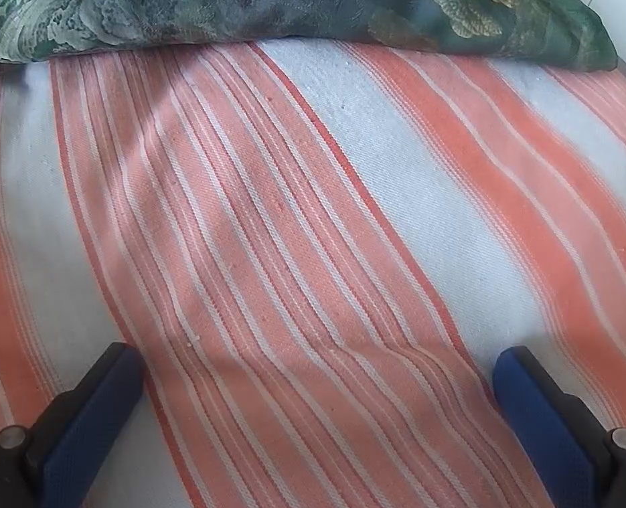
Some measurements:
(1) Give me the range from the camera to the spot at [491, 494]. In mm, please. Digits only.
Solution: 85
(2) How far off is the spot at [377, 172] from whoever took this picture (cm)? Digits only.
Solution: 13.0
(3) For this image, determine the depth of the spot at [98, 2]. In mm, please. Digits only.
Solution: 120
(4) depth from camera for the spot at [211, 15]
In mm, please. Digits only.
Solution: 133
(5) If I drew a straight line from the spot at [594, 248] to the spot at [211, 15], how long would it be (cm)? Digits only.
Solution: 16.5
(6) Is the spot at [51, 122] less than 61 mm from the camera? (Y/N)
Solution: N
